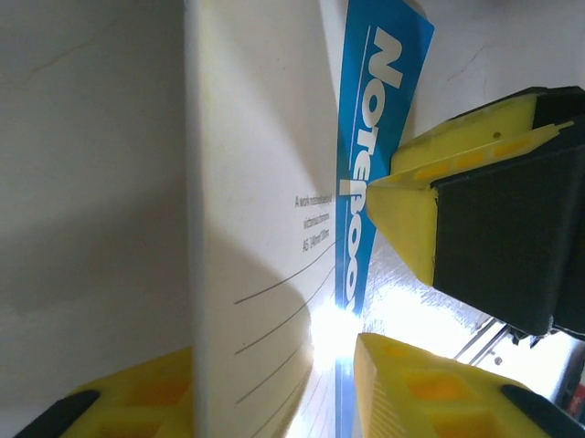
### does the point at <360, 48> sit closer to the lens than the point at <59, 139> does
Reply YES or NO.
NO.

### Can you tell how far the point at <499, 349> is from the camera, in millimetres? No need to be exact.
364

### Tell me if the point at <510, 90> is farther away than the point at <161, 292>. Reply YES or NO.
YES.

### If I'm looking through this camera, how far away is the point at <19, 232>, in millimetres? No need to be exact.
90

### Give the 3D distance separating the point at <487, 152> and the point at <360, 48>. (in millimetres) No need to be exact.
61

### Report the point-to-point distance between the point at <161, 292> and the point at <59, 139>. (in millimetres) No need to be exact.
55

